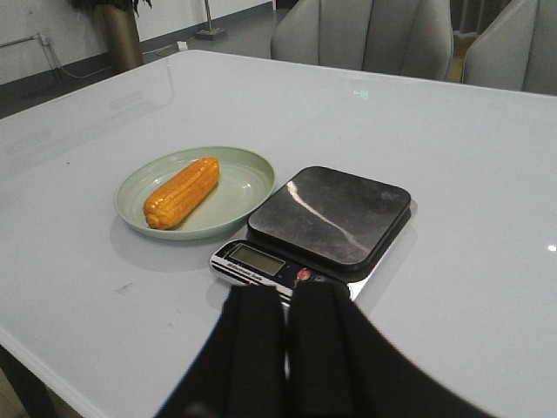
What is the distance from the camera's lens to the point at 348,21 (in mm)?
1188

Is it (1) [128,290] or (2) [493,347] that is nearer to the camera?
(2) [493,347]

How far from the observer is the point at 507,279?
0.404 meters

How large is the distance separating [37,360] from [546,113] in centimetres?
76.3

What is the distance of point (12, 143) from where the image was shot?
74.5cm

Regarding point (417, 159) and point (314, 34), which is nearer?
point (417, 159)

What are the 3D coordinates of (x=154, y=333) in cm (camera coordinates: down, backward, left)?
(12.0, -38.2, 10.8)

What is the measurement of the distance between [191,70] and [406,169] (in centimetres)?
64.4

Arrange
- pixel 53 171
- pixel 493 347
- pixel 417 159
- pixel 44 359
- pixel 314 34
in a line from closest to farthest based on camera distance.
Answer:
pixel 493 347 → pixel 44 359 → pixel 417 159 → pixel 53 171 → pixel 314 34

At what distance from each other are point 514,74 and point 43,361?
105.3cm

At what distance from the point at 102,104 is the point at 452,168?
2.223 feet

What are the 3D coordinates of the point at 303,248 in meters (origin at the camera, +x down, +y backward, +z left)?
(0.047, -0.404, -0.026)

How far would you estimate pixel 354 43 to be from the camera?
1.204 metres

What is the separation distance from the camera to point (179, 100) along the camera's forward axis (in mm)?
864

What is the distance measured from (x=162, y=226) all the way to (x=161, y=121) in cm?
35.9

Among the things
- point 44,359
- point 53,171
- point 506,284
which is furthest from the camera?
point 53,171

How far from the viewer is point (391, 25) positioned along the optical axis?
1126 mm

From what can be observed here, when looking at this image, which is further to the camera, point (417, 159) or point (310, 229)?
point (417, 159)

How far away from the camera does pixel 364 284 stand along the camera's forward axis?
14.92 inches

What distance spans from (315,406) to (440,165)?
564 mm

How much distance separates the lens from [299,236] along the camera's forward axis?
418mm

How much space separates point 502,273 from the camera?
412 millimetres

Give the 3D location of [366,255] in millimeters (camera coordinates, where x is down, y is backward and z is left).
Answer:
(51, -388, -82)
